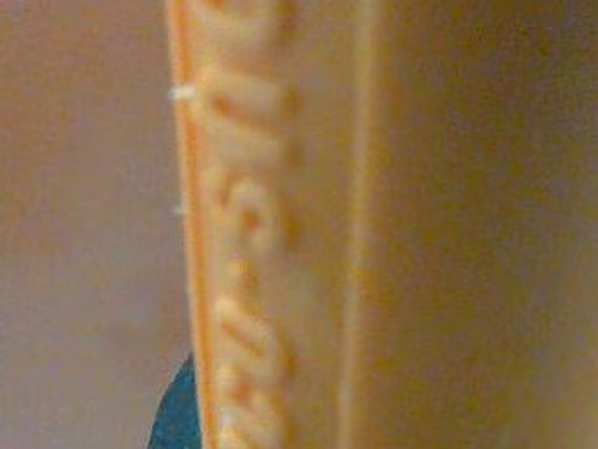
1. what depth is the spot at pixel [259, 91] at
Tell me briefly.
It's about 4.9 cm away.
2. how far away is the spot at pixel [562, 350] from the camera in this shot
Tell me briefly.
The depth is 5.1 cm.
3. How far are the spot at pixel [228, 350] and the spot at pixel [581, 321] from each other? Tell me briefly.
Around 2.9 cm.
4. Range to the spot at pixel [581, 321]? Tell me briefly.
Maybe 5.0 cm.
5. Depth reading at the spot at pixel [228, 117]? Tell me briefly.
Approximately 5.1 cm.
